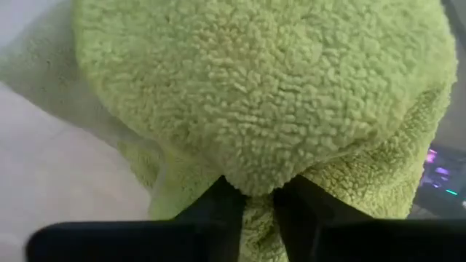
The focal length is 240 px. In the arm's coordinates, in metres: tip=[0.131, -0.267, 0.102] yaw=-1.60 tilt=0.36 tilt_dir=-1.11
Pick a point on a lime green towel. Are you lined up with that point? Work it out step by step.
Lime green towel: at (263, 94)
Going straight down, the gripper lands at: (208, 129)
Error right in the picture ~ -0.009 m, after correcting for the viewing angle (in raw pixels, the point is right of the landing spot)
Error up in the picture ~ 0.036 m
Picture right, in the arm's axes = (cos(yaw), sin(yaw)) = (cos(-1.60), sin(-1.60)) = (-0.029, -1.000)
Picture up, in the arm's axes = (-sin(yaw), cos(yaw)) = (1.000, -0.029)
Move = error right * picture right + error up * picture up = -0.009 * (-0.029, -1.000) + 0.036 * (1.000, -0.029) = (0.036, 0.008) m
New position = tip + move = (0.131, -0.267) + (0.036, 0.008) = (0.167, -0.259) m
Distance to move = sqrt(0.036**2 + 0.008**2) = 0.037 m
Lined up (within 0.02 m)? 0.037 >= 0.02, so no
